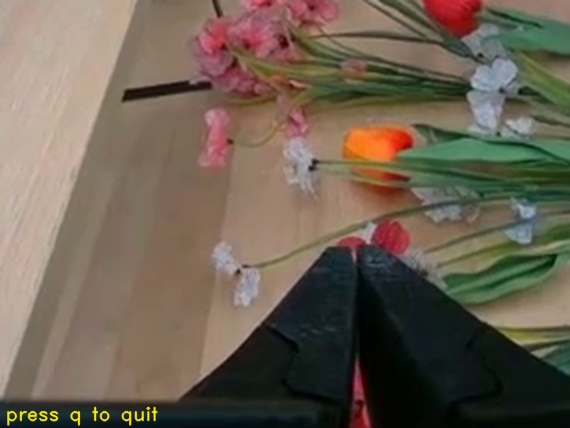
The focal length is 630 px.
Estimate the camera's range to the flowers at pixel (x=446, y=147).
roughly 0.340 m
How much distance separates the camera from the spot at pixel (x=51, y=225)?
roughly 0.191 m
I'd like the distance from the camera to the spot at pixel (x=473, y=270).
roughly 0.319 m
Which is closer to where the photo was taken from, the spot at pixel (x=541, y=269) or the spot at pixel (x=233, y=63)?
the spot at pixel (x=541, y=269)
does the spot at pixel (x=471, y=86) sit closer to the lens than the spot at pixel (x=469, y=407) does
no
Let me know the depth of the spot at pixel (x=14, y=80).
roughly 0.249 m
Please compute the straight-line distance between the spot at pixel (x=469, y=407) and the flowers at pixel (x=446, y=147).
roughly 0.294 m
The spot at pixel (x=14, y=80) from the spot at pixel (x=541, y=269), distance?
roughly 0.250 m
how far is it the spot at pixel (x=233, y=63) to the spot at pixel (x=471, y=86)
roughly 0.162 m
